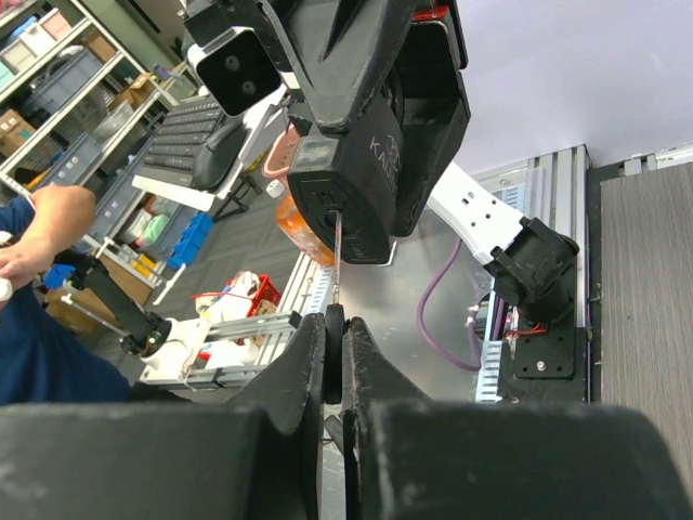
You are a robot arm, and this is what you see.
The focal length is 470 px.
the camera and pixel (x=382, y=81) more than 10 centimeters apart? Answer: yes
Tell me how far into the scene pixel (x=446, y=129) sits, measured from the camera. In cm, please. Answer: 21.2 centimeters
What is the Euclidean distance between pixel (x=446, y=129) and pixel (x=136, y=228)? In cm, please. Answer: 387.5 centimeters
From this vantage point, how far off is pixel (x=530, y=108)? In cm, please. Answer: 73.8 centimeters
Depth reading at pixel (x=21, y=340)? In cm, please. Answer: 83.9 centimeters
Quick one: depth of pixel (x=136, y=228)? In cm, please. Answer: 368.8 centimeters
